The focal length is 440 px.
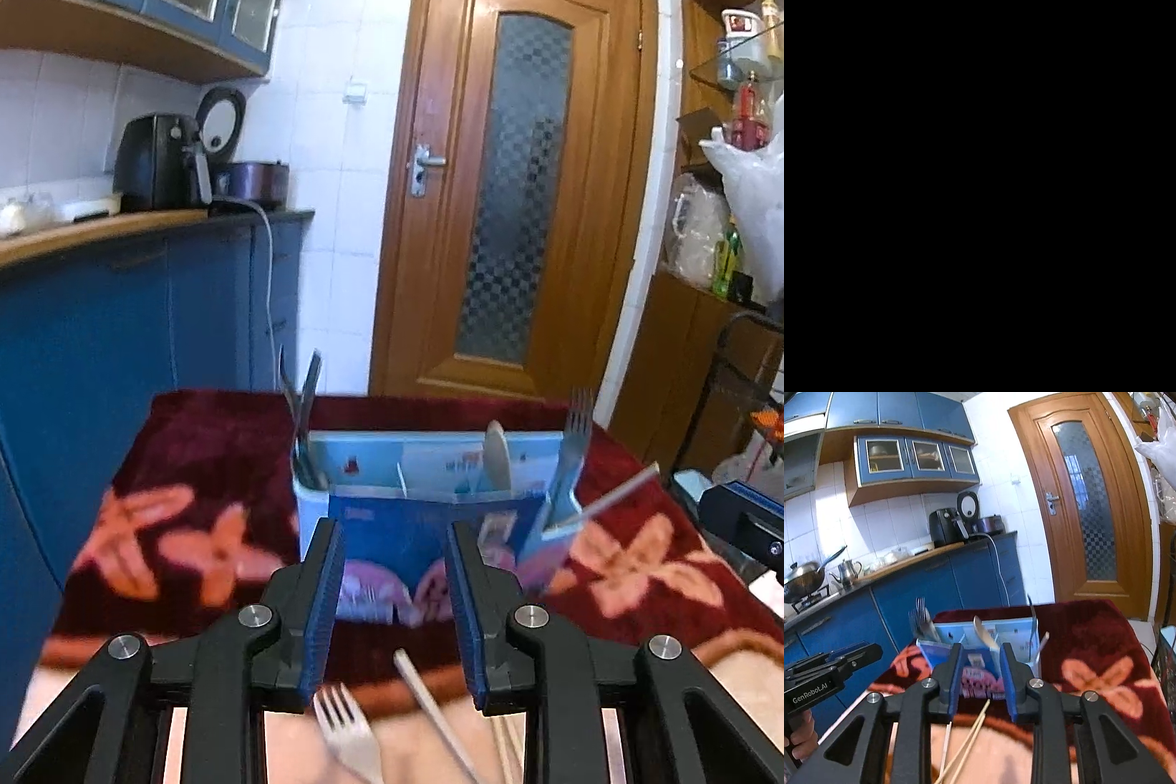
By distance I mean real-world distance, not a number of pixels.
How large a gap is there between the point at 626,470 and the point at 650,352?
0.908m

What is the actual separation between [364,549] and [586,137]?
149.0 cm

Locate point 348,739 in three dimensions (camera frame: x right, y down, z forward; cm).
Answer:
(-2.5, 18.8, 18.5)

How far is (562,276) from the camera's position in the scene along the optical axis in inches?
55.11

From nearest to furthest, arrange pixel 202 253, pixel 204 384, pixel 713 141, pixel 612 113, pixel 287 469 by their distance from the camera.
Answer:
pixel 287 469 < pixel 713 141 < pixel 202 253 < pixel 204 384 < pixel 612 113

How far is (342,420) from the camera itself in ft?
1.674

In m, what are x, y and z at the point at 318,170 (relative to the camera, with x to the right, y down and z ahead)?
(-0.256, -0.781, 1.402)

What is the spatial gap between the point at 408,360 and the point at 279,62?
4.055ft

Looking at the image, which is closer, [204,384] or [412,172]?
[204,384]

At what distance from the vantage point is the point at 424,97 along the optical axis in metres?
1.223

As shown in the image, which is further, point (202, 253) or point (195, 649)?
point (202, 253)

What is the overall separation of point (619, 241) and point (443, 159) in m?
0.653

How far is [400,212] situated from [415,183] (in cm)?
11.4

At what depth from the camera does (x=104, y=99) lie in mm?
883

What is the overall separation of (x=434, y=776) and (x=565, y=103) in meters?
1.626

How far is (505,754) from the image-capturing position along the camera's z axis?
6.92 inches

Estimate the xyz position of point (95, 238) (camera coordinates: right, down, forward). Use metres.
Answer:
(-0.466, -0.250, 0.554)

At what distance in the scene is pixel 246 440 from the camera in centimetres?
44.4

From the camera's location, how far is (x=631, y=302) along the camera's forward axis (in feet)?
4.525

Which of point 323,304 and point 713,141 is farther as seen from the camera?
point 323,304

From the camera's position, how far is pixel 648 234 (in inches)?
50.00

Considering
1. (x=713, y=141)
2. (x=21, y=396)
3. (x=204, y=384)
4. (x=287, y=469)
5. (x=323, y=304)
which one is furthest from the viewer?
(x=323, y=304)

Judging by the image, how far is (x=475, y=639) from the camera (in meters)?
0.073
